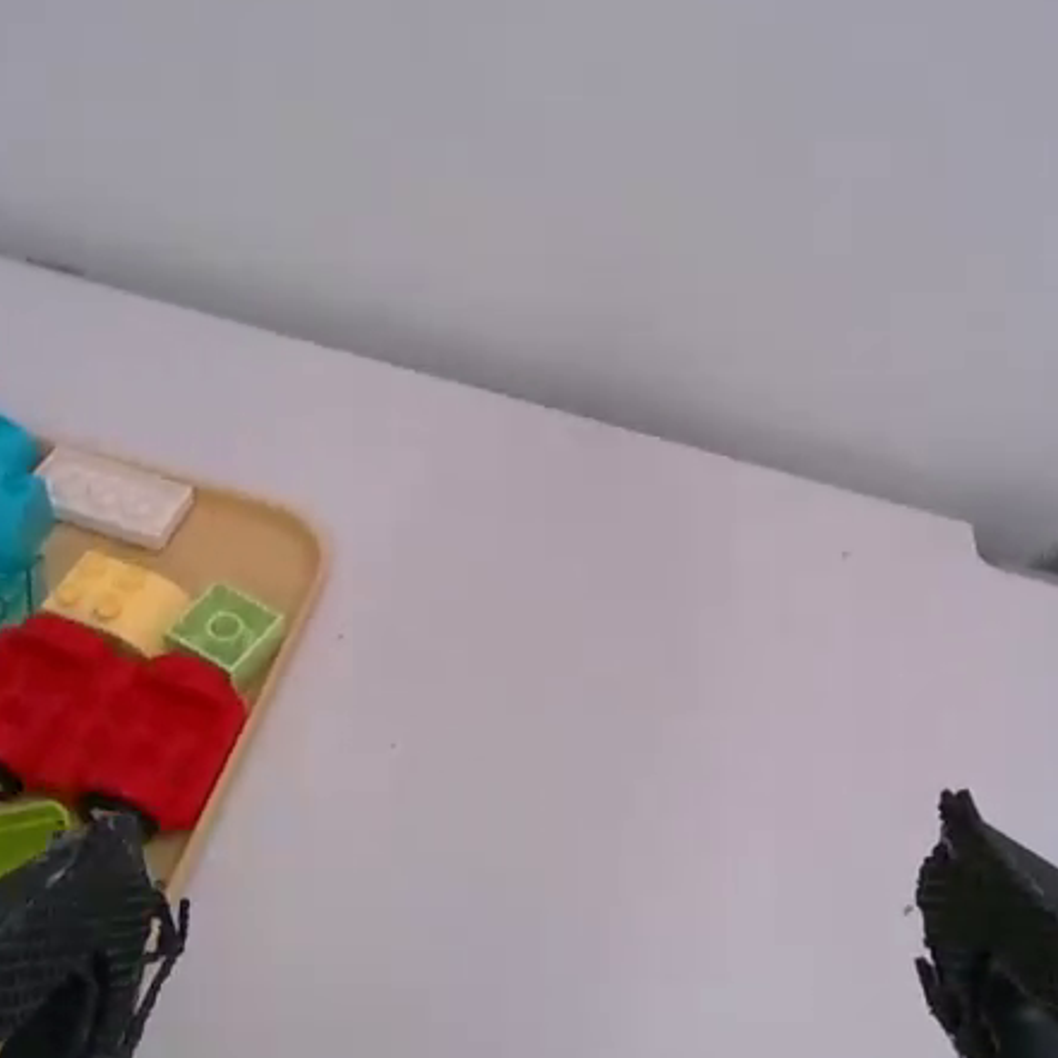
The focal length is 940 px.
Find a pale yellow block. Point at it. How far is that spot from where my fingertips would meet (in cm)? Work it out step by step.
Where the fingertips would meet: at (531, 871), depth ~ 9.5 cm
Pale yellow block: at (116, 596), depth ~ 35.9 cm
Forward = object depth - fingertip depth = 35.9 - 9.5 = 26.4 cm
Right of the fingertips ~ -15.8 cm
Down from the fingertips ~ -1.0 cm
Straight-line distance = sqrt(forward**2 + right**2 + down**2) = sqrt(26.4**2 + (-15.8)**2 + (-1.0)**2) = 30.8 cm
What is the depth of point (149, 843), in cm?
31.2
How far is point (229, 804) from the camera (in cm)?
33.5
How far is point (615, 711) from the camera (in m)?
0.394
